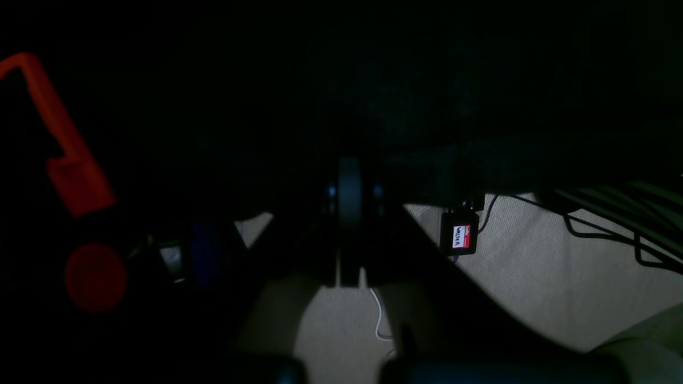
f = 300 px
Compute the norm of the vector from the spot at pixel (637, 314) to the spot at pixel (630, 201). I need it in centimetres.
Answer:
120.8 centimetres
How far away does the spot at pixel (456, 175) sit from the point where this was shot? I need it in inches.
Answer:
4.7 inches
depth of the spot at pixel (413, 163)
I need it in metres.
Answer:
0.114 metres
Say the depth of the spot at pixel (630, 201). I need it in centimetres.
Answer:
33.3 centimetres
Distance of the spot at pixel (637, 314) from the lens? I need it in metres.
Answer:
1.112 metres
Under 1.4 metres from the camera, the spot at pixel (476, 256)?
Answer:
Yep
